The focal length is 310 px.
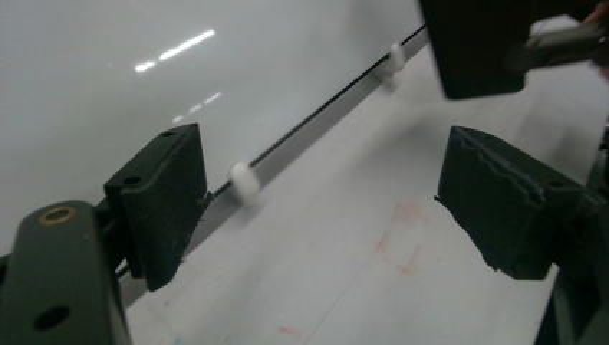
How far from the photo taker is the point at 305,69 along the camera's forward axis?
19.6 centimetres

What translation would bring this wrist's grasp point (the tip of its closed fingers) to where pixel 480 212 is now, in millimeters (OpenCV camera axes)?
(42, 15, -25)

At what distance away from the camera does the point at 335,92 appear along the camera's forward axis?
0.221 meters

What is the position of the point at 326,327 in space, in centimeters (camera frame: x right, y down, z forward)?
(1.2, 8.6, 17.4)

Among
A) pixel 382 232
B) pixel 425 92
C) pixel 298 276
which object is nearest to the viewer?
pixel 298 276

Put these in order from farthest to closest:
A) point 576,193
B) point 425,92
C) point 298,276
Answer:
point 425,92
point 298,276
point 576,193

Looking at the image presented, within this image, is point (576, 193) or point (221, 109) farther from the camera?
point (221, 109)

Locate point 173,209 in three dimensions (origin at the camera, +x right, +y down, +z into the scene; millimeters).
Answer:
(-34, 9, 81)

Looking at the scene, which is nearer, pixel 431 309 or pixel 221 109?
pixel 221 109

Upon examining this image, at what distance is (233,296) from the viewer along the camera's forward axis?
0.564ft

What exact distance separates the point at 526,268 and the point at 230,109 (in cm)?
14.3

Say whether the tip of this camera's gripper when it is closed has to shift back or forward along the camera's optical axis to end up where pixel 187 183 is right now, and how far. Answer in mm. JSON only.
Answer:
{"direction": "back", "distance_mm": 18}

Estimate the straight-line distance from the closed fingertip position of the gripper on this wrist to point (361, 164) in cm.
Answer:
13.0

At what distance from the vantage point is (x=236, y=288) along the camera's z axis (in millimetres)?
174

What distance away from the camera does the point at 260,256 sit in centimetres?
18.5

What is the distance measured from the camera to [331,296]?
0.182 m

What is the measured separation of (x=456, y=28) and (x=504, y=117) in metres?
0.173

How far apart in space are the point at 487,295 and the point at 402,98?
0.546ft

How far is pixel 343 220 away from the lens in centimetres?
20.7

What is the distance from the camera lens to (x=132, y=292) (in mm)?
163

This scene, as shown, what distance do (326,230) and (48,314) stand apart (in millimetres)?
164

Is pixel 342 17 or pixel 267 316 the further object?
pixel 342 17

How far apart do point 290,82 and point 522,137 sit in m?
0.229

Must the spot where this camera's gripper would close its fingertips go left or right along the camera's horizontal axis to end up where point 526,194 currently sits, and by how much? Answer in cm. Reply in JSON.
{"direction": "right", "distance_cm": 4.5}

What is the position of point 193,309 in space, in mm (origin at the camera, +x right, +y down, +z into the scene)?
(-59, 73, 165)

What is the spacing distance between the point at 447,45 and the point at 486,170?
0.118 meters

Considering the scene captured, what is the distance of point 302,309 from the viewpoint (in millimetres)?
176
